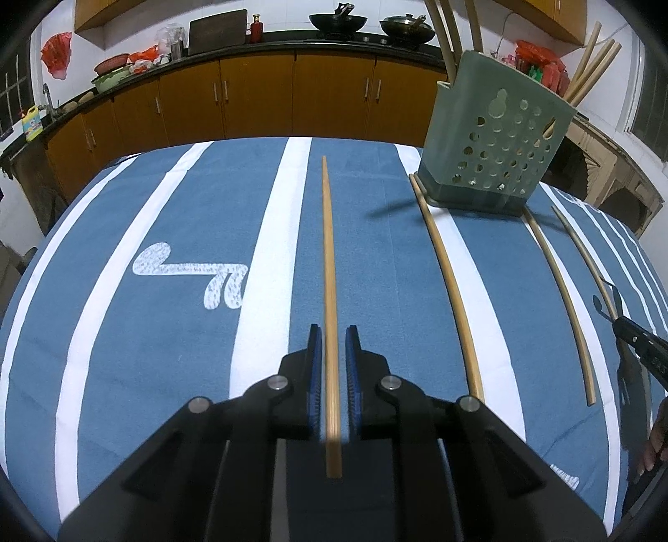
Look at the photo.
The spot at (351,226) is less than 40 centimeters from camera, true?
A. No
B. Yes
B
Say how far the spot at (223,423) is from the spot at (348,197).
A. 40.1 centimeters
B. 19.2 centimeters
B
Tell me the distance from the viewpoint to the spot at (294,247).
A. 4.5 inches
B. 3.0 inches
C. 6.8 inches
C
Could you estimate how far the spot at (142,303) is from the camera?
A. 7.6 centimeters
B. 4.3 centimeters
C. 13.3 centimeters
C
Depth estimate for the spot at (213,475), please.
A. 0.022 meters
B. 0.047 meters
B
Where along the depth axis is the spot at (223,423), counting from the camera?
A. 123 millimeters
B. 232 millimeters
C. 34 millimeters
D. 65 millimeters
D
